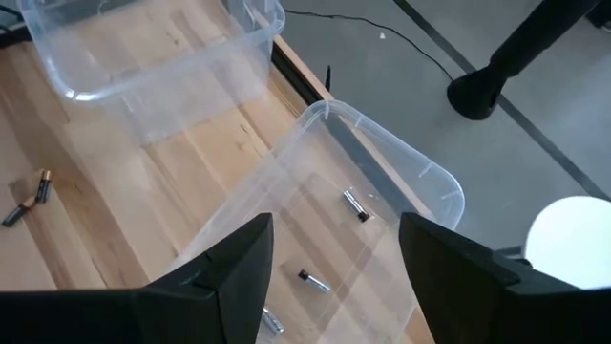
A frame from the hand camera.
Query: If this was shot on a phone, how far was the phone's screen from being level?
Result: 23°
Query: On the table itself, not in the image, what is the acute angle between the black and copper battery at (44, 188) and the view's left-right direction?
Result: 85°
